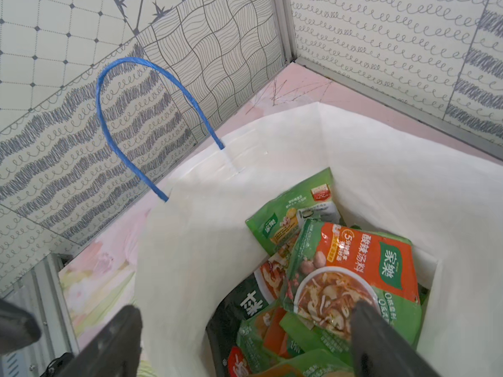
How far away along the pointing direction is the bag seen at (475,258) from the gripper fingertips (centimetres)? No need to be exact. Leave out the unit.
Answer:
12
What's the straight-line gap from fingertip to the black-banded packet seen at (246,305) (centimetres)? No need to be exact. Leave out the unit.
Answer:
32
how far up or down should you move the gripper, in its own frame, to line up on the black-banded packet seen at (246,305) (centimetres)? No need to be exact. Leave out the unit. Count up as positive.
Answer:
-25
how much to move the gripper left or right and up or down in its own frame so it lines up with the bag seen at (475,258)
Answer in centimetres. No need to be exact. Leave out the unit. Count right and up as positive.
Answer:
(20, -9)
